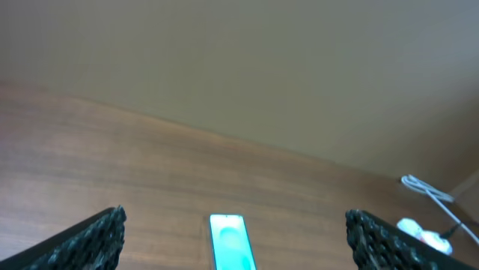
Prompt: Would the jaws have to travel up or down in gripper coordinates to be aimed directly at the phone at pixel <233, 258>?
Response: Down.

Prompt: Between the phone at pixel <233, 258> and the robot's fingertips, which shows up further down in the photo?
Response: The phone at pixel <233, 258>.

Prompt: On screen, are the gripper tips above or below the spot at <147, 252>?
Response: Above.

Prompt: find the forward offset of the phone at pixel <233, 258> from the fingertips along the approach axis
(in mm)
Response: 198 millimetres.

